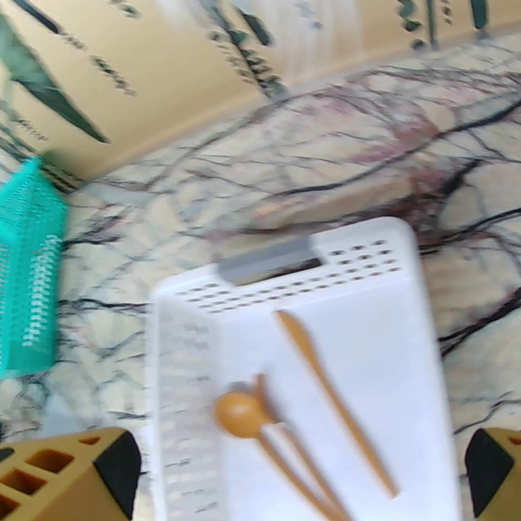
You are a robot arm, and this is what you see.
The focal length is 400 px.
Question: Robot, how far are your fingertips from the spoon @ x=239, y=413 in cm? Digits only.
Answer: 24.7

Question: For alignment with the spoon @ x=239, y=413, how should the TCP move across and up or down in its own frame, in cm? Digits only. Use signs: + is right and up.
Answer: -5.8, -19.1

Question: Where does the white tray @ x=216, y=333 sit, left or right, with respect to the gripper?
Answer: left

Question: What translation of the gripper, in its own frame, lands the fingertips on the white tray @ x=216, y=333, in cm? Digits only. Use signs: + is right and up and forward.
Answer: -8.7, -16.5, 22.0

